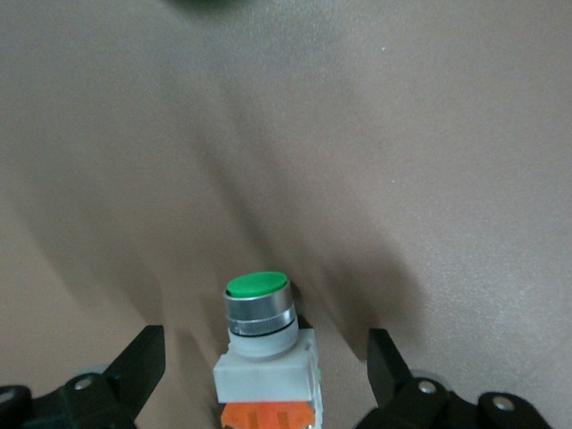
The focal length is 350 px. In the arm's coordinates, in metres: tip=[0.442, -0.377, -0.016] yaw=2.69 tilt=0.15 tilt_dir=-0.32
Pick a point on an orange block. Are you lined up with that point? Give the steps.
Orange block: pixel (239, 415)
Where the gripper would land: (267, 349)
Error right in the image ≈ -0.003 m
Error up in the image ≈ -0.009 m
Image right, in the arm's axes = (cos(yaw), sin(yaw)) = (cos(2.69), sin(2.69)) = (-0.900, 0.436)
Image up, in the arm's axes = (-sin(yaw), cos(yaw)) = (-0.436, -0.900)
Move = error right · image right + error up · image up = -0.003 · (-0.900, 0.436) + (-0.009) · (-0.436, -0.900) = (0.007, 0.007) m
Goal = tip + move = (0.442, -0.377) + (0.007, 0.007) = (0.449, -0.370) m
Distance to move = √(0.007² + 0.007²) = 0.010 m
Lined up (within 0.02 m)? 0.010 < 0.02, so yes
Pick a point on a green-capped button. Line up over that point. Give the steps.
Green-capped button: pixel (253, 285)
Where the gripper would land: (267, 349)
Error right in the image ≈ 0.002 m
Error up in the image ≈ 0.040 m
Image right, in the arm's axes = (cos(yaw), sin(yaw)) = (cos(2.69), sin(2.69)) = (-0.900, 0.436)
Image up, in the arm's axes = (-sin(yaw), cos(yaw)) = (-0.436, -0.900)
Move = error right · image right + error up · image up = 0.002 · (-0.900, 0.436) + 0.040 · (-0.436, -0.900) = (-0.019, -0.035) m
Goal = tip + move = (0.442, -0.377) + (-0.019, -0.035) = (0.423, -0.412) m
Distance to move = √((-0.019)² + (-0.035)²) = 0.040 m
Lined up before the move (within 0.02 m)? 0.040 ≥ 0.02, so no
